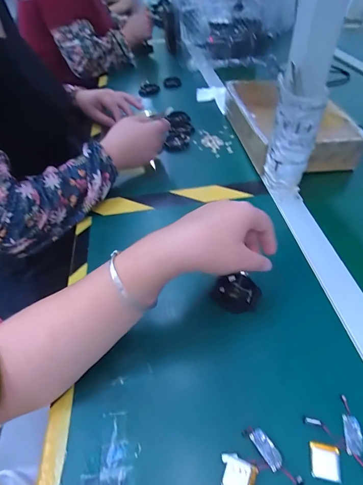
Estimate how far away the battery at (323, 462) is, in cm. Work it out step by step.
Opposite edges: (325, 444), (326, 480)
Physical span ≈ 2.9 cm
Apparent span = √((326 − 325)² + (480 − 444)²) = 36 px
Focal length ≈ 300 px
Distance = focal length × physical span / apparent span = 300 × 2.9 / 36 = 24.2 cm
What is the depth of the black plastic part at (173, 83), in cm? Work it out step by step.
Opposite edges: (163, 83), (181, 83)
Physical span ≈ 5.1 cm
Apparent span = 181 − 163 = 18 px
Distance = focal length × physical span / apparent span = 300 × 5.1 / 18 = 85.0 cm
